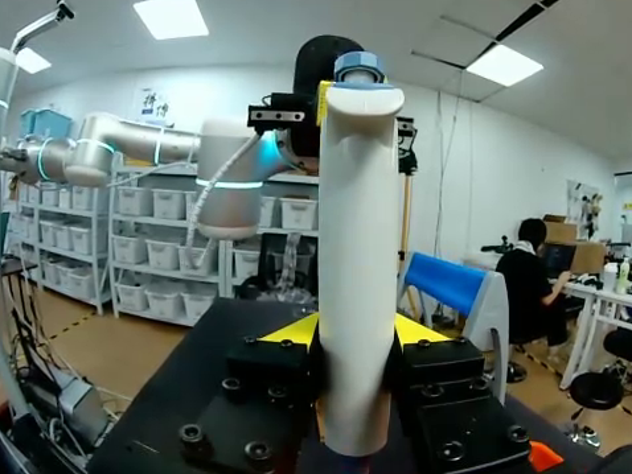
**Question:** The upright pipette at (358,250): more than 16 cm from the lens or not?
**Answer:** no

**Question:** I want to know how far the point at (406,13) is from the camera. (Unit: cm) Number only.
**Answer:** 148

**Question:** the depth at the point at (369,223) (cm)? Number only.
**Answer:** 8

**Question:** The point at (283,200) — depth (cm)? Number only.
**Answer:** 211

